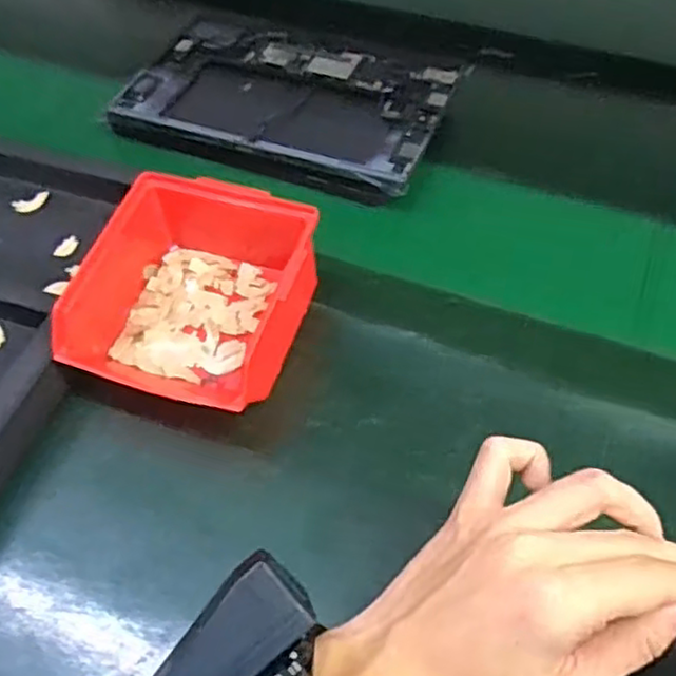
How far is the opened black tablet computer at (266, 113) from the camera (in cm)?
60.0
